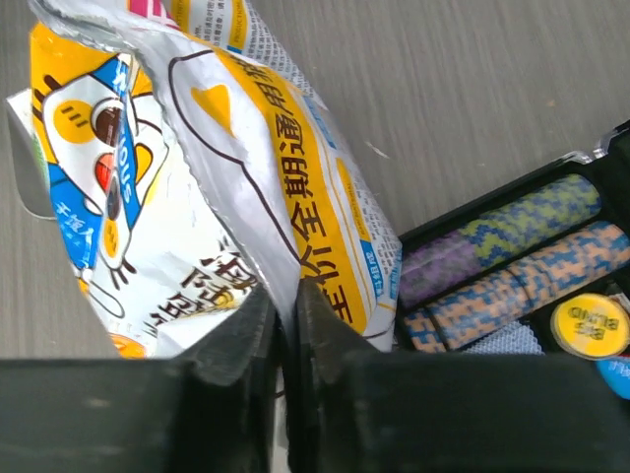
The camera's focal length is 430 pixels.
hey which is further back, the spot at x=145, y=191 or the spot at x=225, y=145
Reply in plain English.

The farther one is the spot at x=145, y=191.

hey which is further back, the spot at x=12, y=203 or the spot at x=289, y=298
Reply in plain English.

The farther one is the spot at x=12, y=203.

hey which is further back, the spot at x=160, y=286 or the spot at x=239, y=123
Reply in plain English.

The farther one is the spot at x=160, y=286.

